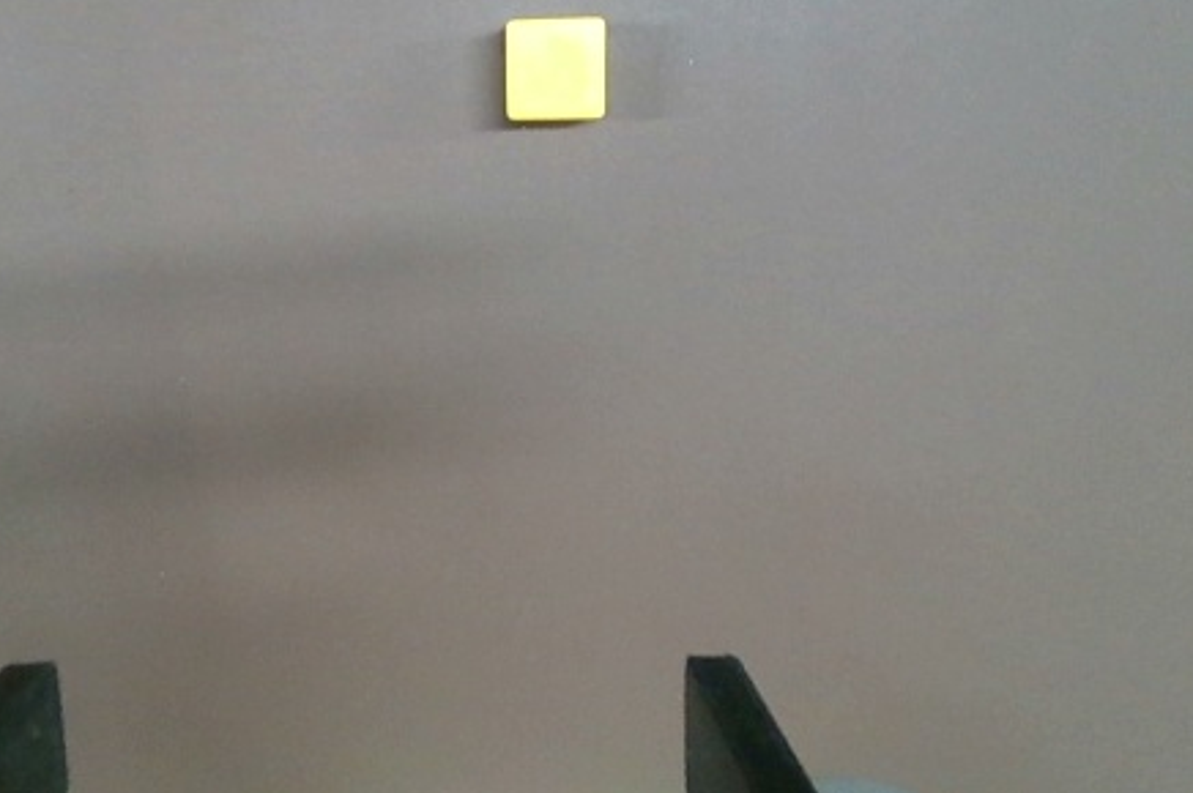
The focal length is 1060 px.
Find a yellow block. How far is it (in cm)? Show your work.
Position in the image: (556, 56)
Endpoints: (556, 17), (556, 121)
Span in pixels = 121 − 17 = 104 px
Real span ≈ 5.4 cm
Depth = focal length × real span ÷ span in pixels = 1060 × 5.4 ÷ 104 = 55.0 cm
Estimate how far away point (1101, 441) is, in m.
0.603
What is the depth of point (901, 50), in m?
0.566
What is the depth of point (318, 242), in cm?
60.8
